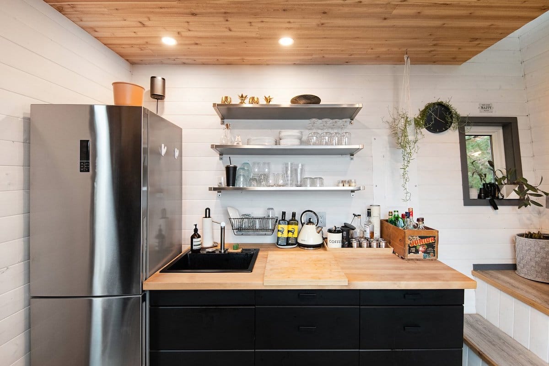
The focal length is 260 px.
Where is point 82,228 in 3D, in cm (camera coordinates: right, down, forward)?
(-107, 25, 145)

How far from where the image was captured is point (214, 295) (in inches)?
60.0

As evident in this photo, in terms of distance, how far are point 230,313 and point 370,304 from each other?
0.82 metres

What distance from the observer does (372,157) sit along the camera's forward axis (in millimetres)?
2334

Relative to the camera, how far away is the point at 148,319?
5.00 ft

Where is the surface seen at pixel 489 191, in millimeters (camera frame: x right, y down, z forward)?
(1900, 79, 2291)

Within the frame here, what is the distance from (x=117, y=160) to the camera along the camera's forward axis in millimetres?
1471

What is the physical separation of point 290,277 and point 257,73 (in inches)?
69.6

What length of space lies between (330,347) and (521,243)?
1.78 m

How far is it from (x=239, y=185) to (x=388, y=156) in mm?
1354

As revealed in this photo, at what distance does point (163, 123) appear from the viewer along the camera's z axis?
180cm

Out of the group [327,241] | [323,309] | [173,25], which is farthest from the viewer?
[327,241]

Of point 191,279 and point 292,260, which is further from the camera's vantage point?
point 292,260

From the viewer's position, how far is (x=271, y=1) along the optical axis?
1539mm

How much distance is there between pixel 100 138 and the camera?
1.46 m

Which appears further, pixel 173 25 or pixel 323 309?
pixel 173 25

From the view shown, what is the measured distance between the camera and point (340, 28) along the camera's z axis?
5.89ft

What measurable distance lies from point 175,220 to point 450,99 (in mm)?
2603

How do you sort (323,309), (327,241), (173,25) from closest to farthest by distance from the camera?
(323,309) → (173,25) → (327,241)

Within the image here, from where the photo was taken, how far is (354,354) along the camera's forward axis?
1498 mm

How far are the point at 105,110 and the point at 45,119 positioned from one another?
333mm

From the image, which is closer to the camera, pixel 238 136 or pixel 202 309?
pixel 202 309

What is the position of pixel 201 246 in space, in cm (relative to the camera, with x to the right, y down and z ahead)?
(-60, 53, 215)
